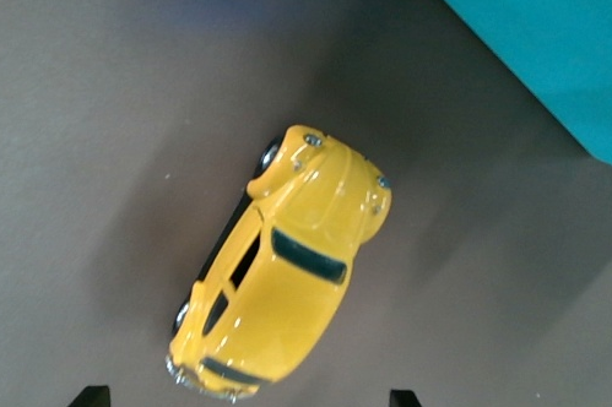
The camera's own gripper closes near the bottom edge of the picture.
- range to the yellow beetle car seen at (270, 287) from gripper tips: 0.042 m
